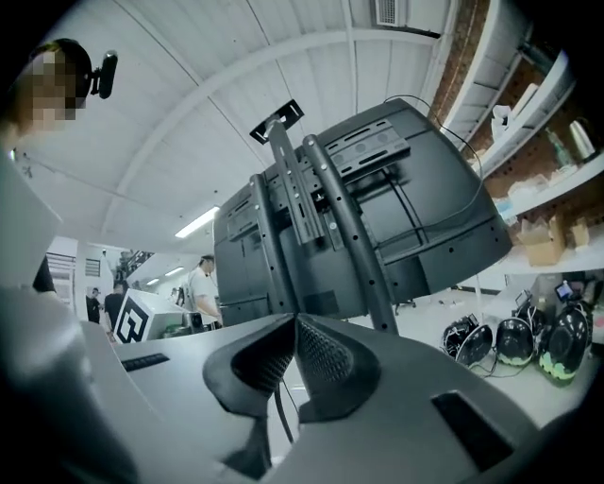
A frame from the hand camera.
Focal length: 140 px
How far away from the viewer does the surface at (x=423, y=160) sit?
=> 0.310 m
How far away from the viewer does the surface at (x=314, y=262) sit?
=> 0.399 m
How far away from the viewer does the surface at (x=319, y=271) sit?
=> 0.387 m
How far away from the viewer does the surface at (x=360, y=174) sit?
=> 0.334 m
